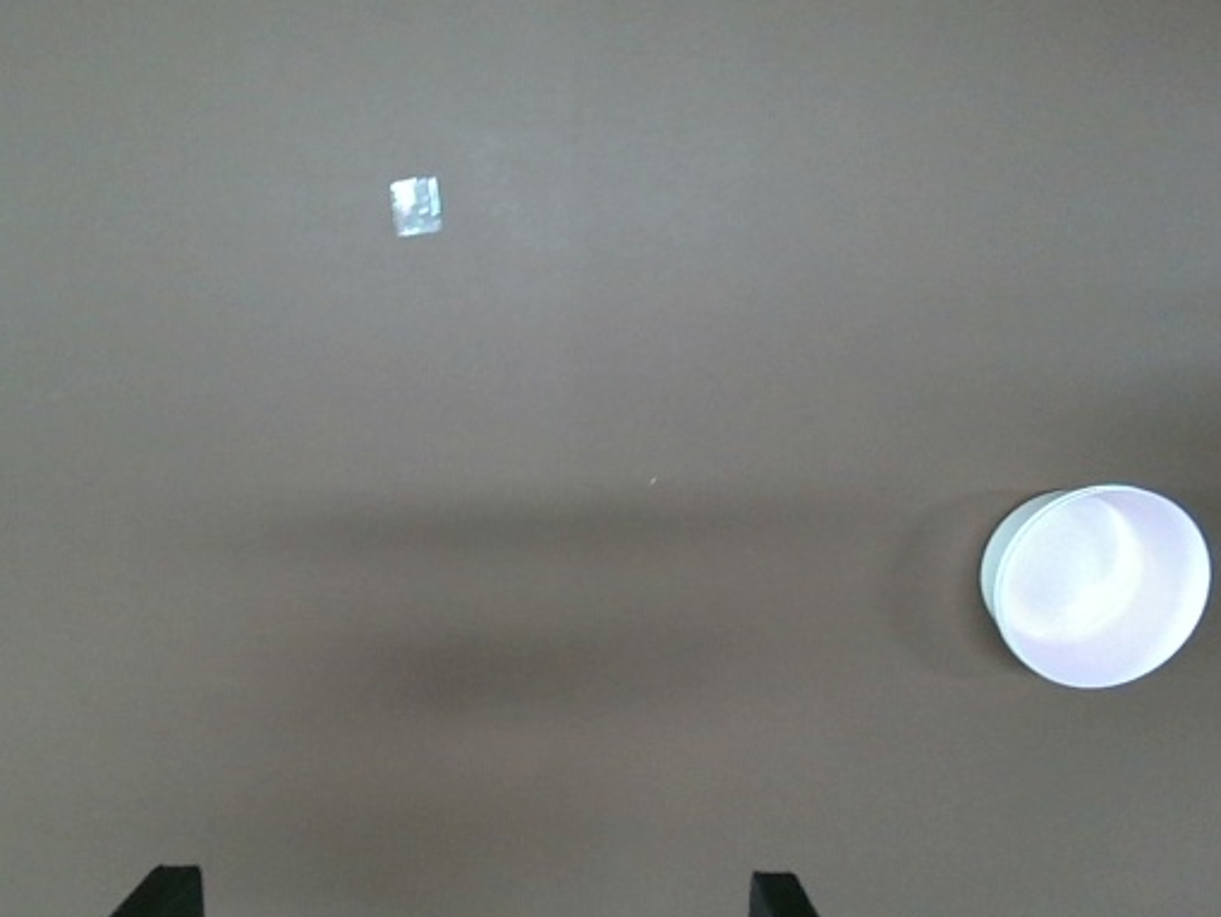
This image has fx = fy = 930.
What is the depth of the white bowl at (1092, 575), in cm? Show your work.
True span ≈ 11.6 cm
Edges: (1096, 487), (1096, 685)
Span in pixels = 685 - 487 = 198 px
Distance from the camera = focal length · true span / span in pixels = 930 · 11.6 / 198 = 54.5 cm
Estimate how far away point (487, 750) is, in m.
0.590
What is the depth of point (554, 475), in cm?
55.1
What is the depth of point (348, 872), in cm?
61.0
